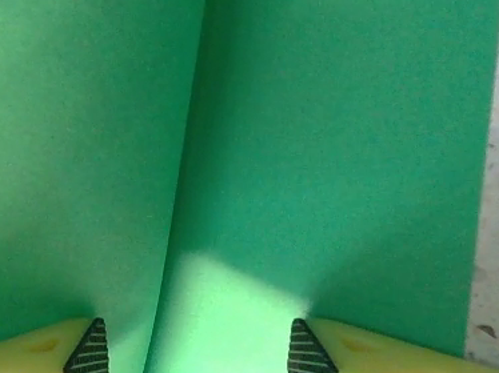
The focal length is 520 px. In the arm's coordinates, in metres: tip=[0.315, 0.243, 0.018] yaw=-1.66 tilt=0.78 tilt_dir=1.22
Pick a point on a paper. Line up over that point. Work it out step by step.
Paper: pixel (335, 24)
Where the gripper would land: (239, 317)
Offset right in the image ≈ 0.016 m
Offset up in the image ≈ 0.056 m
Image right, in the arm's axes = (cos(yaw), sin(yaw)) = (cos(-1.66), sin(-1.66)) = (-0.089, -0.996)
Image up, in the arm's axes = (-sin(yaw), cos(yaw)) = (0.996, -0.089)
Move = offset right · image right + offset up · image up = 0.016 · (-0.089, -0.996) + 0.056 · (0.996, -0.089) = (0.054, -0.021) m
New position = tip + move = (0.315, 0.243) + (0.054, -0.021) = (0.369, 0.222) m
Distance to move = √(0.054² + (-0.021)²) = 0.058 m
Lined up already (within 0.02 m)? 0.058 ≥ 0.02, so no
